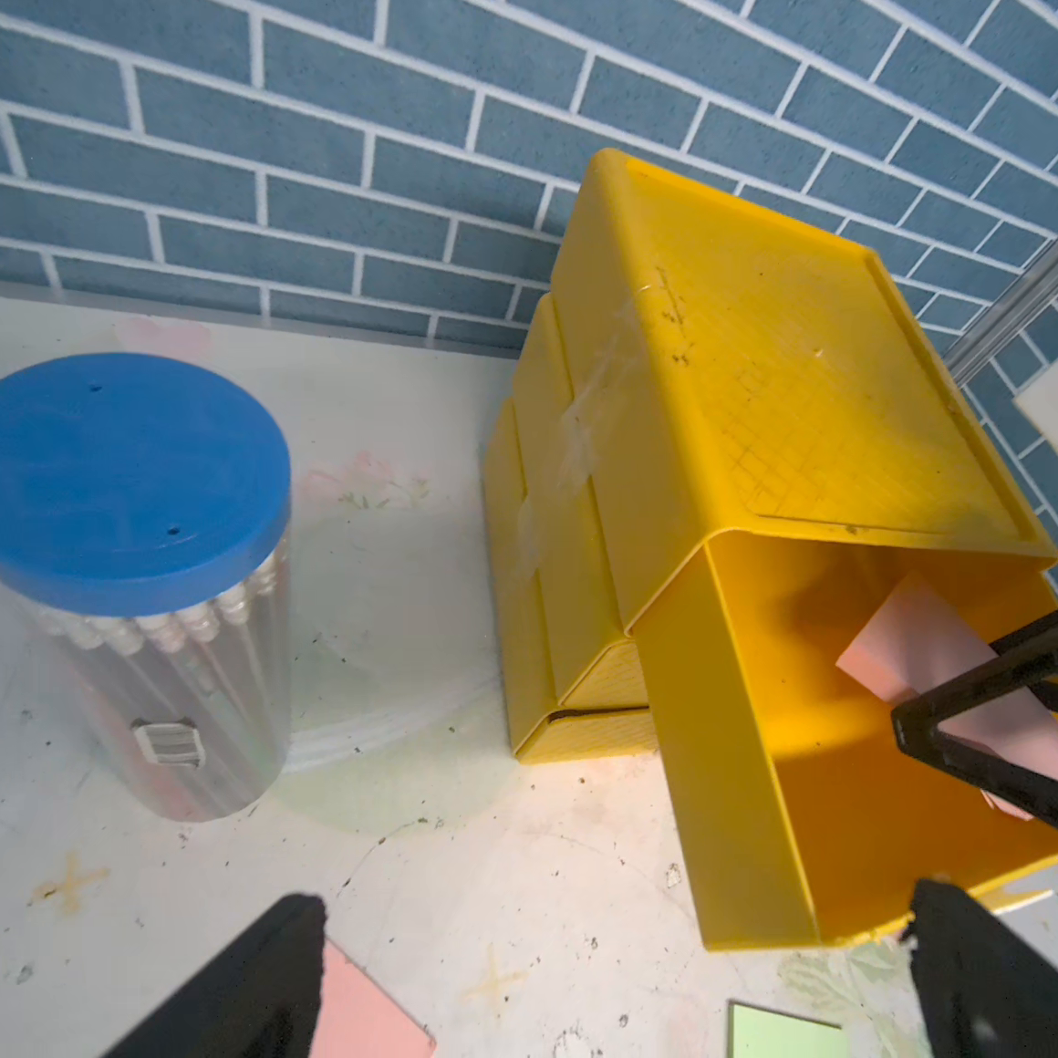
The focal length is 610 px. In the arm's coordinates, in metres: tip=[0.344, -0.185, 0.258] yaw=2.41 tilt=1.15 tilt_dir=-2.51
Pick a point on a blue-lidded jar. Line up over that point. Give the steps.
Blue-lidded jar: pixel (110, 462)
Where the gripper would land: (388, 990)
Offset right in the image ≈ -0.110 m
Offset up in the image ≈ 0.088 m
Image right, in the arm's axes = (cos(yaw), sin(yaw)) = (cos(2.41), sin(2.41)) = (-0.744, 0.668)
Image up, in the arm's axes = (-sin(yaw), cos(yaw)) = (-0.668, -0.744)
Move = offset right × image right + offset up × image up = -0.110 × (-0.744, 0.668) + 0.088 × (-0.668, -0.744) = (0.023, -0.139) m
Goal = tip + move = (0.344, -0.185) + (0.023, -0.139) = (0.367, -0.324) m
Distance to move = √(0.023² + (-0.139)²) = 0.141 m
Lined up before moving (within 0.02 m)? 0.141 ≥ 0.02, so no
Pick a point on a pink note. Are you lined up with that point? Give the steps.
Pink note: pixel (913, 645)
Where the gripper would land: (388, 990)
Offset right in the image ≈ 0.131 m
Offset up in the image ≈ 0.087 m
Image right, in the arm's axes = (cos(yaw), sin(yaw)) = (cos(2.41), sin(2.41)) = (-0.744, 0.668)
Image up, in the arm's axes = (-sin(yaw), cos(yaw)) = (-0.668, -0.744)
Move = offset right × image right + offset up × image up = 0.131 × (-0.744, 0.668) + 0.087 × (-0.668, -0.744) = (-0.156, 0.023) m
Goal = tip + move = (0.344, -0.185) + (-0.156, 0.023) = (0.188, -0.162) m
Distance to move = √((-0.156)² + 0.023²) = 0.158 m
Lined up (within 0.02 m)? 0.158 ≥ 0.02, so no
